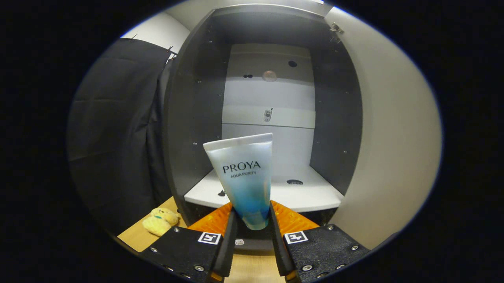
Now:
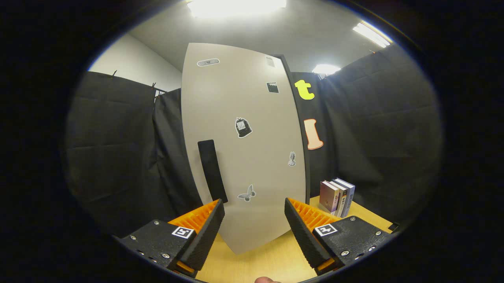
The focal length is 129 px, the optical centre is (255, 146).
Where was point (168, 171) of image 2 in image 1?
[156, 139]
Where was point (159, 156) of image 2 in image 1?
[152, 119]
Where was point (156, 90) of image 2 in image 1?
[171, 53]
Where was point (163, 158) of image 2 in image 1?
[155, 122]
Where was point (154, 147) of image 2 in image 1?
[149, 108]
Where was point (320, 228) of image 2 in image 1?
on the gripper
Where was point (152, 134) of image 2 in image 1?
[152, 94]
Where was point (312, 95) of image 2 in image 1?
hidden
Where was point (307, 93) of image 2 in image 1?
hidden
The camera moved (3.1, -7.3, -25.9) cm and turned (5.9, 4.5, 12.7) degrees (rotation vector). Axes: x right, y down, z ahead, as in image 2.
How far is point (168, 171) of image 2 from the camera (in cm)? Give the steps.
Same point in image 1: (156, 139)
Lens distortion: too large to triangulate
Depth by eye ≈ 84.6 cm
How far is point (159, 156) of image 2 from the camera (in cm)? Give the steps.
Same point in image 1: (152, 119)
Lens distortion: too large to triangulate
Depth by eye ≈ 85.7 cm
